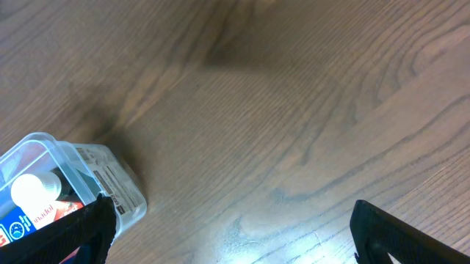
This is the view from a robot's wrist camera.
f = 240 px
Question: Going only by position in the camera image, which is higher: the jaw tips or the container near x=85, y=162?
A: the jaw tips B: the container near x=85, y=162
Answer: B

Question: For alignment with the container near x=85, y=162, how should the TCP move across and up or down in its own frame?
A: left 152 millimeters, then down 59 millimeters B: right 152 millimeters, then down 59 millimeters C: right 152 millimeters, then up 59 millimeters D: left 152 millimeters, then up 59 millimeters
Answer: A

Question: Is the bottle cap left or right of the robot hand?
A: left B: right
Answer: A

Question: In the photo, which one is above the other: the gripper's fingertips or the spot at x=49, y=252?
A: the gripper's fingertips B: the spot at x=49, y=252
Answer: A

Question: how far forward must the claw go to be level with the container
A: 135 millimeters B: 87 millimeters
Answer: A

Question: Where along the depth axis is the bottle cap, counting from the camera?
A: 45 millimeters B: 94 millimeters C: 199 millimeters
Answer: C

